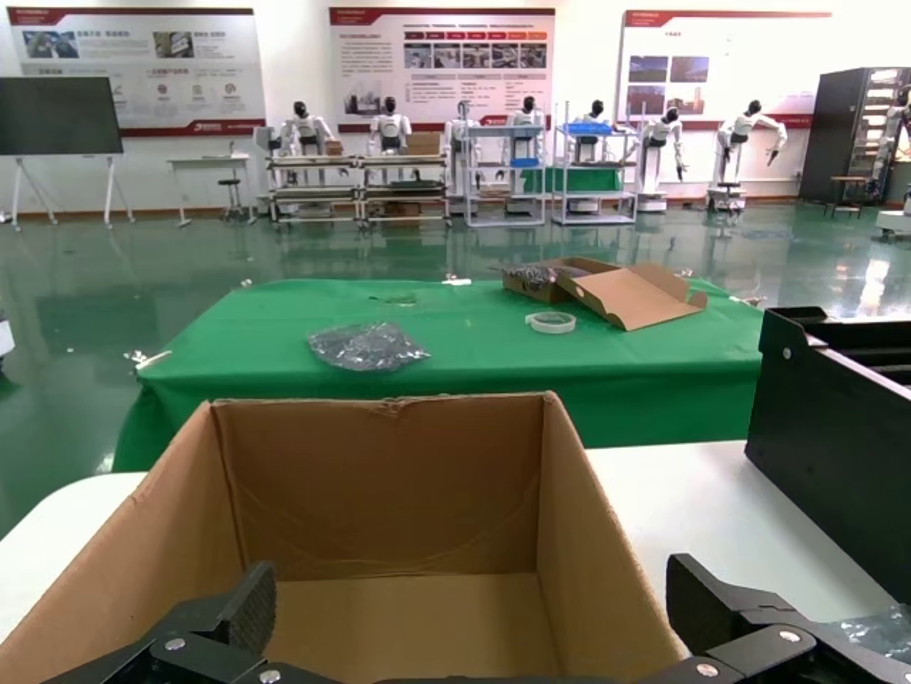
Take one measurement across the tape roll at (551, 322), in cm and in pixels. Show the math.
Physical size ≈ 9.6 cm
Edge pixels: (525, 322), (575, 322)
Size in the image = 575 - 525 = 50 px
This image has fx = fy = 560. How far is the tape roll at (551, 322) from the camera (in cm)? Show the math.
Distance = focal length × physical size / size in the image = 560 × 9.6 / 50 = 107.5 cm
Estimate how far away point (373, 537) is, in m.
0.426
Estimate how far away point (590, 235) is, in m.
6.094
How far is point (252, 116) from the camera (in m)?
7.032
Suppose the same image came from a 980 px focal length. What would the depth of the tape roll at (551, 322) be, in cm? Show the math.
Distance = focal length × physical size / size in the image = 980 × 9.6 / 50 = 188.2 cm
